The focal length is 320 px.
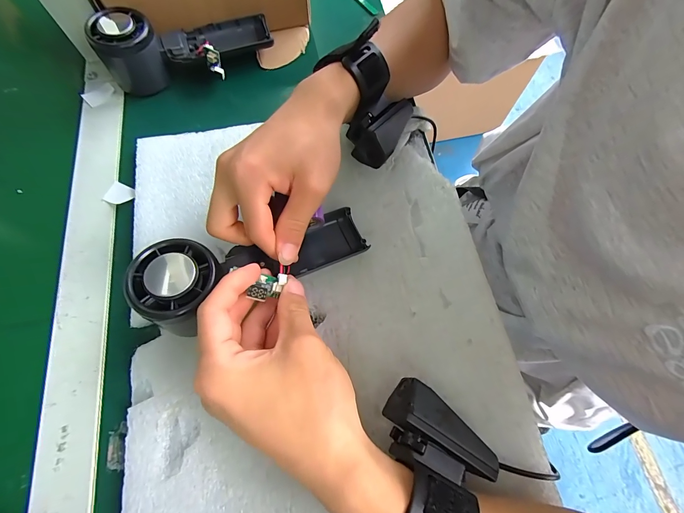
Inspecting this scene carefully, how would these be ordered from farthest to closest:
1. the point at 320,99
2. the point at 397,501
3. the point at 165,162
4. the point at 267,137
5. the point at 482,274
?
the point at 165,162
the point at 482,274
the point at 320,99
the point at 267,137
the point at 397,501

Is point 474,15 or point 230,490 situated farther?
point 474,15

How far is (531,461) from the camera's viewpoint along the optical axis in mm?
220

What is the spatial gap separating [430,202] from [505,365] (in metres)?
0.145

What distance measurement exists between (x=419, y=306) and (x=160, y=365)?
20.0 centimetres

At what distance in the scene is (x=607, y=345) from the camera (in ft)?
0.740

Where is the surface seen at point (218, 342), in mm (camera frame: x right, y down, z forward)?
(-64, 44, 165)

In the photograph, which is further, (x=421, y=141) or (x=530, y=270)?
(x=421, y=141)

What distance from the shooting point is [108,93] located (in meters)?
0.331

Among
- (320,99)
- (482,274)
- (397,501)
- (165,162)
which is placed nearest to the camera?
(397,501)

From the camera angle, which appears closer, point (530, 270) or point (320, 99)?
point (320, 99)

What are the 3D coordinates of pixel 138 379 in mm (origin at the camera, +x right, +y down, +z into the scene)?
(-147, 89, 231)

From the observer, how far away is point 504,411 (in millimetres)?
230

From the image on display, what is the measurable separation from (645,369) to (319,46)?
16.33 inches

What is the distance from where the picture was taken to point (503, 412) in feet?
0.753

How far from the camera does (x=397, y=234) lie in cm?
27.4

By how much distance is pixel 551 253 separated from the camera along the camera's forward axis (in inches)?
10.54

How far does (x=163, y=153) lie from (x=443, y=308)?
0.282 metres

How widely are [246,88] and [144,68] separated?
0.310ft

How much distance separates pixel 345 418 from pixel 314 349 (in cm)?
3.7

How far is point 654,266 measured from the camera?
0.182m

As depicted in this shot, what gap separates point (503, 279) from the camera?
0.344 metres

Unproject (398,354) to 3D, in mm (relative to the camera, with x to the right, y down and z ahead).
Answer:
(43, 75, 242)
